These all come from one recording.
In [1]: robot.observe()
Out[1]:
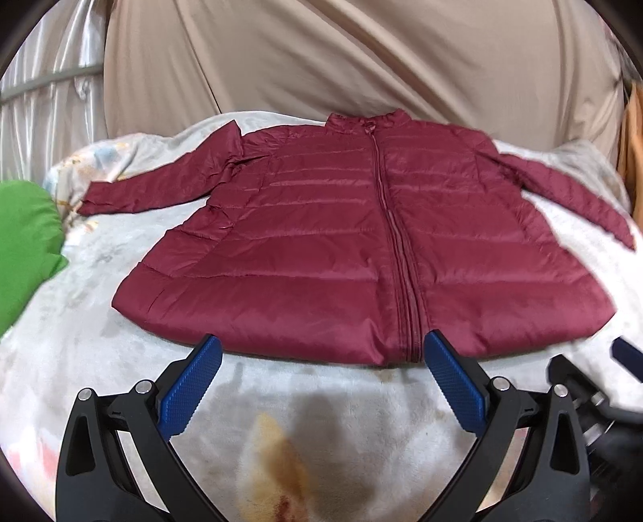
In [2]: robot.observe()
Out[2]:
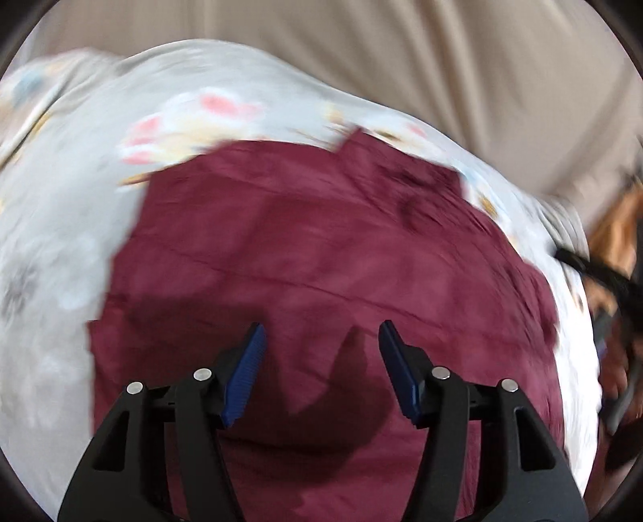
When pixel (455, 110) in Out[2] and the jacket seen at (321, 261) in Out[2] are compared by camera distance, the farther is pixel (455, 110) in Out[2].
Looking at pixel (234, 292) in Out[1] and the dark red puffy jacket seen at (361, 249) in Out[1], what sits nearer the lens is pixel (234, 292) in Out[1].
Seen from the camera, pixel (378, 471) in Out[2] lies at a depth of 0.10 meters.
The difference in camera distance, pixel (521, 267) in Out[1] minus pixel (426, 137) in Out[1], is -0.20 meters.
